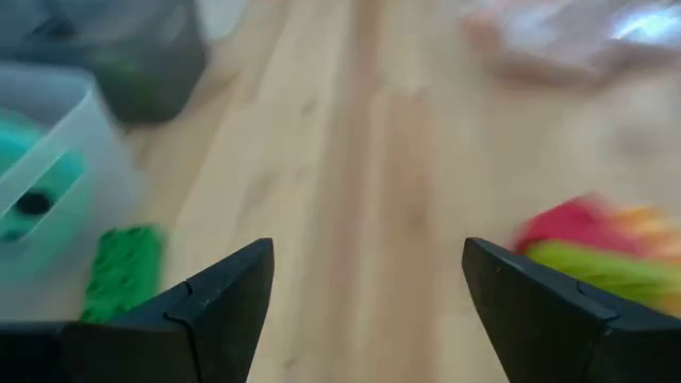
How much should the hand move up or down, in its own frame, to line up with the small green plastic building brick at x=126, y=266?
Down: 0.051 m.
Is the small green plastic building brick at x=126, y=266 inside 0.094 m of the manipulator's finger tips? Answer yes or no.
No.
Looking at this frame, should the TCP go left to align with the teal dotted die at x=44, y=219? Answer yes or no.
Yes.
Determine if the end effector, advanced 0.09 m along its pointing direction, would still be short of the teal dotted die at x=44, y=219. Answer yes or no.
No.
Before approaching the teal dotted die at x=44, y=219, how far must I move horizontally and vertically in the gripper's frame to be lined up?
Left: 0.172 m / down: 0.020 m.
